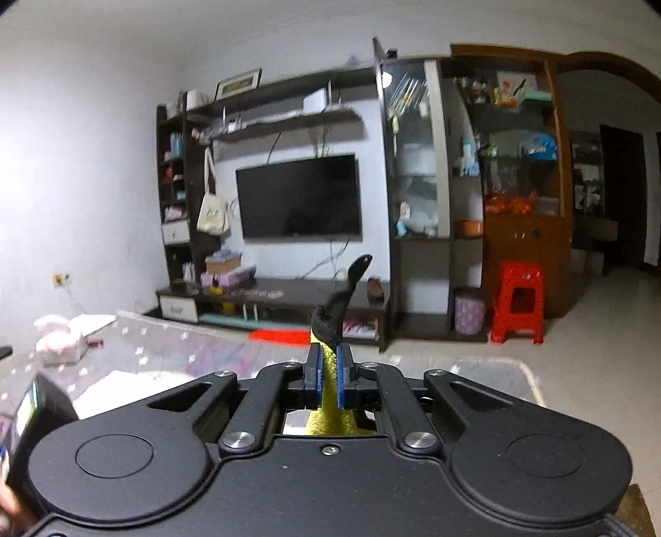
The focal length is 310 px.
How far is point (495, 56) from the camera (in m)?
1.569
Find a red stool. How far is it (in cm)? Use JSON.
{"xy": [517, 274], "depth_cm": 172.3}
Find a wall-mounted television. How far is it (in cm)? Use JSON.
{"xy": [310, 196], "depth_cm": 239.6}
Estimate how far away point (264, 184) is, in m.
2.487
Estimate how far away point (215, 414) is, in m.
0.069
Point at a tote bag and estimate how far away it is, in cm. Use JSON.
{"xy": [214, 222], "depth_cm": 261.6}
